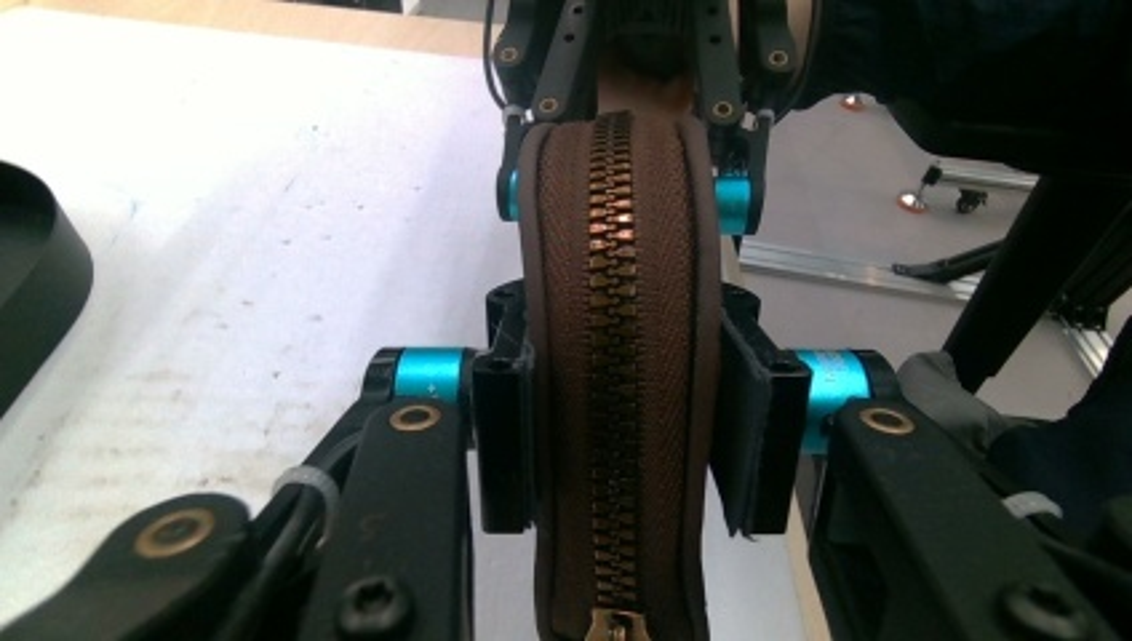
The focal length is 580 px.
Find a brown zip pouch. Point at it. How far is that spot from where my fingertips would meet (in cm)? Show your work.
Where the fingertips would meet: pixel (615, 358), depth ≈ 11.4 cm
Brown zip pouch: pixel (618, 228), depth ≈ 8.0 cm
Forward = object depth - fingertip depth = 8.0 - 11.4 = -3.4 cm
Right of the fingertips ≈ -0.3 cm
Down from the fingertips ≈ -2.0 cm
Distance = √(forward² + right² + down²) = √((-3.4)² + (-0.3)² + (-2.0)²) = 4.0 cm
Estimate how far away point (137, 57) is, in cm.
39.1
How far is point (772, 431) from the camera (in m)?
0.08
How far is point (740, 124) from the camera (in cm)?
15.8
